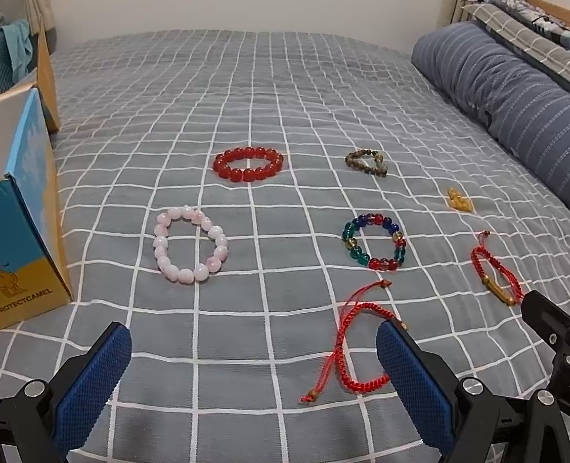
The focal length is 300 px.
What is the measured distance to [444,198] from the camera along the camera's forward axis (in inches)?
13.84

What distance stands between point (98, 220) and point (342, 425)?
10.18 inches

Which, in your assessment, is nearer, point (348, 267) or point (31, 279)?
point (31, 279)

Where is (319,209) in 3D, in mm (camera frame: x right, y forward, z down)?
(33, 289, -21)

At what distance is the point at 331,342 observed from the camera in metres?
0.19

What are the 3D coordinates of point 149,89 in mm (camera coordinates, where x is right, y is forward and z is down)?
(-292, 572, -319)

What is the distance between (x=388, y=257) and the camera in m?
0.26

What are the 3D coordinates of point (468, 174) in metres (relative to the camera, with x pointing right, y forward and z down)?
(0.296, 0.419, -0.093)

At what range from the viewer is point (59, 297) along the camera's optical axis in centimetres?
17.3

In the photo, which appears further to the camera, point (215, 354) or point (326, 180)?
point (326, 180)

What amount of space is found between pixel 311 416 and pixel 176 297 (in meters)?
0.12

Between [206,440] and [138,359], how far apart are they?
0.07 metres

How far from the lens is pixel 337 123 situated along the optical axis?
49.5cm

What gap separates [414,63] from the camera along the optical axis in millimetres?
940

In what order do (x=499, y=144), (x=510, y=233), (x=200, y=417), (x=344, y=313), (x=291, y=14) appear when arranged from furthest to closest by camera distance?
(x=291, y=14) > (x=499, y=144) > (x=510, y=233) > (x=344, y=313) > (x=200, y=417)

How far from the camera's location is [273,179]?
32.3 centimetres

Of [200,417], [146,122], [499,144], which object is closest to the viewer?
[200,417]

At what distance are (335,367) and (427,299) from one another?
0.10m

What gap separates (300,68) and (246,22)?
428 mm

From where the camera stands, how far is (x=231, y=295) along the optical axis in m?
0.21

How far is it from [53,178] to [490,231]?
1.671 feet

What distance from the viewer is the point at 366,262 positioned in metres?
0.25

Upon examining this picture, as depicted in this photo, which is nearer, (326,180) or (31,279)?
(31,279)
